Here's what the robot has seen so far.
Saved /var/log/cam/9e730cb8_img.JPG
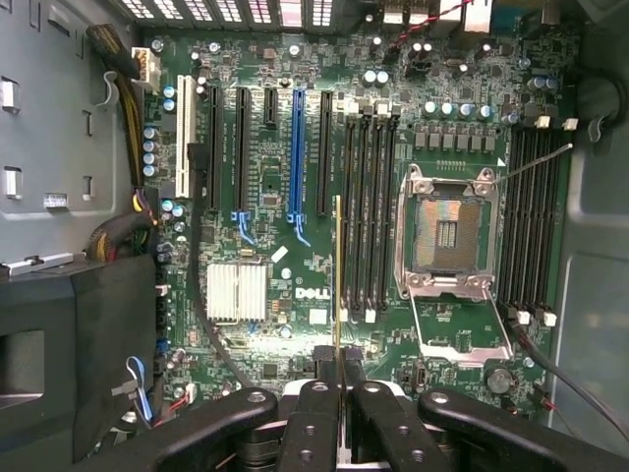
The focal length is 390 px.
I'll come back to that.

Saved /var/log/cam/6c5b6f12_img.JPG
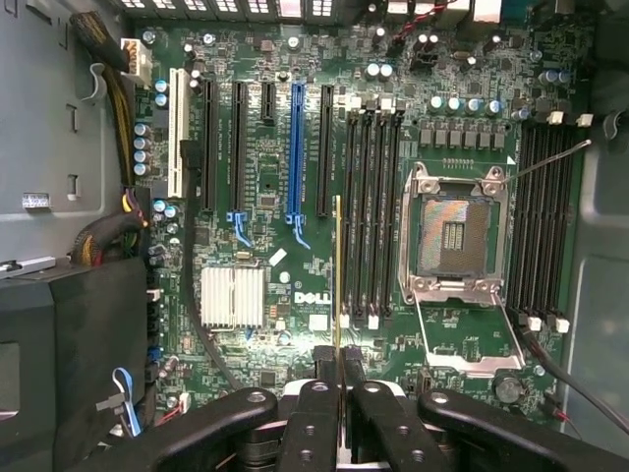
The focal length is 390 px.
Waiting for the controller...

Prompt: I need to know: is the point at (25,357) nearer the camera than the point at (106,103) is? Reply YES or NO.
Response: YES.

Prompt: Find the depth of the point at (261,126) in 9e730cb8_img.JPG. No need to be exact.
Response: Roughly 29 centimeters.

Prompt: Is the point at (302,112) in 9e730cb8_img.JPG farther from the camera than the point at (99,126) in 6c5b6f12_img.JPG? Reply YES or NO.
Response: YES.

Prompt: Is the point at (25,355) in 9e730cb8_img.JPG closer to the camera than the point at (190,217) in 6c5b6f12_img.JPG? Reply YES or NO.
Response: YES.

